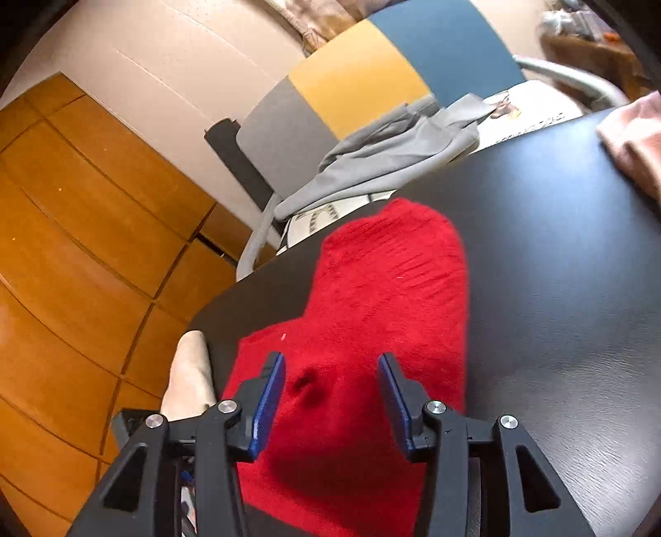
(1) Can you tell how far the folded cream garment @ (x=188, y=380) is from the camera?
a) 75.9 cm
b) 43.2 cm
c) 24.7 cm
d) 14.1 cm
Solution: b)
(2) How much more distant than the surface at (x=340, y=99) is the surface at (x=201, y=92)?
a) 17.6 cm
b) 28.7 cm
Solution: a)
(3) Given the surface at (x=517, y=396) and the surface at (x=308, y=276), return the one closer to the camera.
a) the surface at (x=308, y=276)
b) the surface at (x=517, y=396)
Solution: b)
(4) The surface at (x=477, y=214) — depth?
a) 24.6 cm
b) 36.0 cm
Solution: a)
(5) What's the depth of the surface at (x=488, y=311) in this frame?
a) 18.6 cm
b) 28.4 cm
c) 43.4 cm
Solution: a)
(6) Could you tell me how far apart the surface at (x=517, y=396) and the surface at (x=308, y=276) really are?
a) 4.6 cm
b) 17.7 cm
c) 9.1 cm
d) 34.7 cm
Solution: d)
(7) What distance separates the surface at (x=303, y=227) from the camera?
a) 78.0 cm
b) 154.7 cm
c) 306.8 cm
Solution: a)
